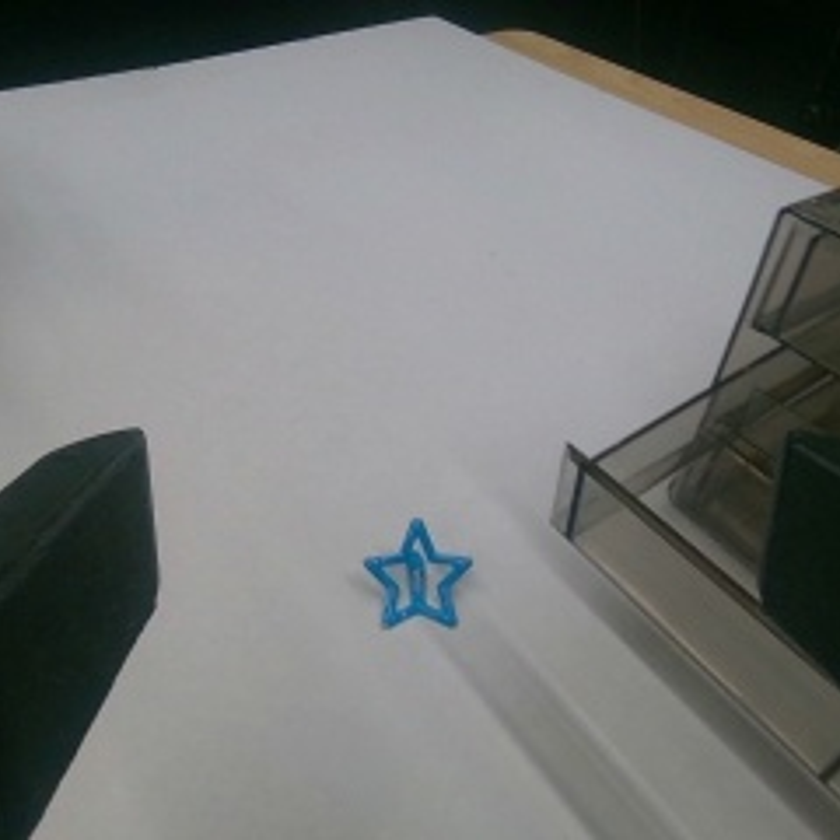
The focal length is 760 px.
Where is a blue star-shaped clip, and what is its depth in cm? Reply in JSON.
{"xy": [418, 554], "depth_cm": 22.8}
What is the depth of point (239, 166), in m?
0.428
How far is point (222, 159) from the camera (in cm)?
43.3
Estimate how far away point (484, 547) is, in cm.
23.2
